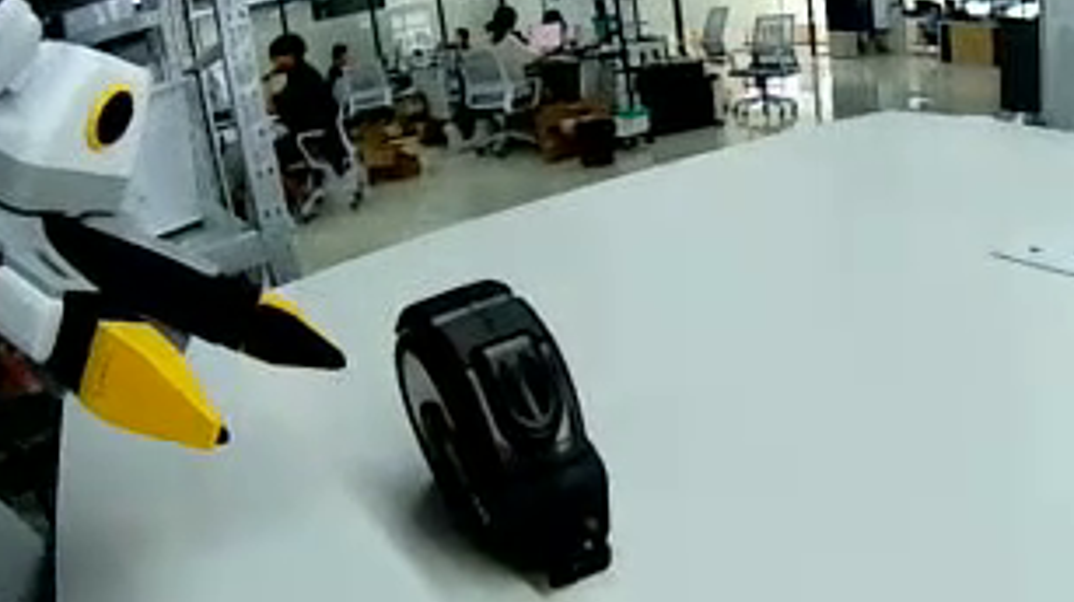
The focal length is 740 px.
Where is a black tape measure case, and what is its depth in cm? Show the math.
Location: (488, 390)
Endpoints: (450, 290), (557, 583)
Apparent span = √((557 − 450)² + (583 − 290)²) = 312 px
Real span ≈ 10.6 cm
Distance = focal length × real span ÷ apparent span = 740 × 10.6 ÷ 312 = 25.1 cm
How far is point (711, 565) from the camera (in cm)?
23.6
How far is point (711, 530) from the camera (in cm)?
25.3
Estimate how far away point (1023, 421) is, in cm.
27.8
